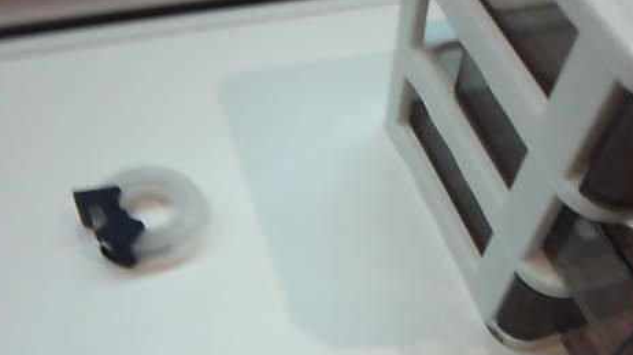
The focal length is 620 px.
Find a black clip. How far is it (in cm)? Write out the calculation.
Pixel: (115, 228)
Endpoints: (90, 189), (136, 260)
Apparent size = sqrt((136 - 90)^2 + (260 - 189)^2) = 85 px
Actual size: about 4.0 cm
Distance from the camera = focal length * actual size / apparent size = 620 * 4.0 / 85 = 29.2 cm
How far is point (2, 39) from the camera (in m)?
0.369
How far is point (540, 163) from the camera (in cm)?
21.2
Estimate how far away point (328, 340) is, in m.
0.283
